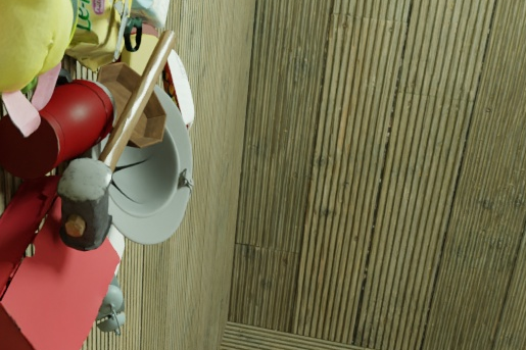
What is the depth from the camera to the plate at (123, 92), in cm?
126.5
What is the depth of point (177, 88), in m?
1.436
